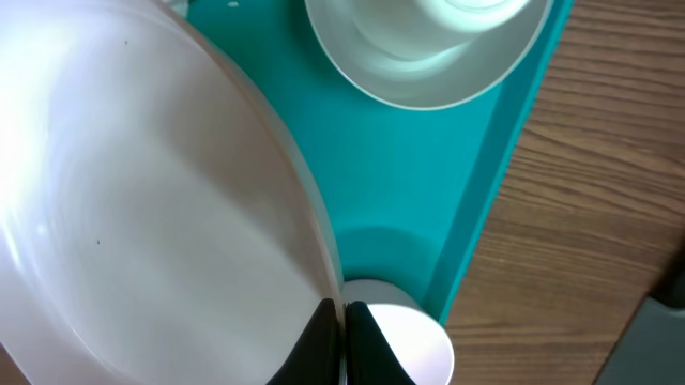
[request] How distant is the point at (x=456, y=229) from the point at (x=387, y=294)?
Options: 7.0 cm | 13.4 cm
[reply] 7.0 cm
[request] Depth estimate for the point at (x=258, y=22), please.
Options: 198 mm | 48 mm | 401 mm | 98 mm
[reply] 198 mm
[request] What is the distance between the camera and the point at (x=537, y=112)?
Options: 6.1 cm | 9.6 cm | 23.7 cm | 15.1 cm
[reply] 23.7 cm
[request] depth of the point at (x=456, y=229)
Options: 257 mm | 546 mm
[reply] 257 mm
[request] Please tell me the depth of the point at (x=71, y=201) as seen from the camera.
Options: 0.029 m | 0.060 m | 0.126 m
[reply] 0.126 m
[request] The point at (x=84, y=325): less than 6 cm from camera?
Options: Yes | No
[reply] No
